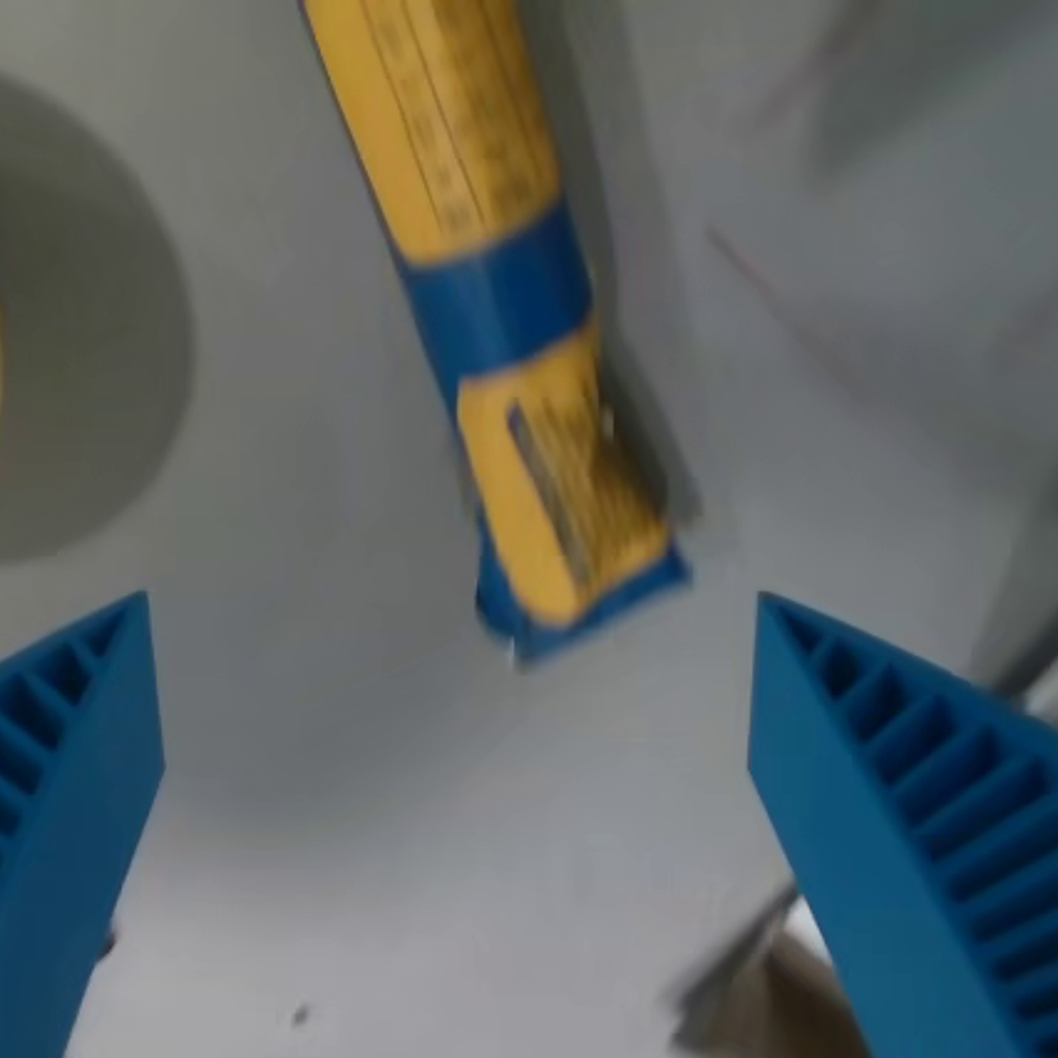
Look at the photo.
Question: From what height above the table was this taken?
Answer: About 28.5 centimeters.

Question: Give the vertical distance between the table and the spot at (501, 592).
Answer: About 2.5 centimeters.

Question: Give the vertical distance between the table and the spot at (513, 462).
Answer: About 3.2 centimeters.

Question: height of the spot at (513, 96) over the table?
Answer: About 2.9 centimeters.

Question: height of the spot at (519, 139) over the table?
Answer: About 2.9 centimeters.

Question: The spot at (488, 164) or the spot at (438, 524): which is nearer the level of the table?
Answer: The spot at (438, 524).

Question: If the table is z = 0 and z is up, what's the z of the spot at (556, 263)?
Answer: About 2.8 centimeters.

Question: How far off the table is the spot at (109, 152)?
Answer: About 0.0 centimeters.

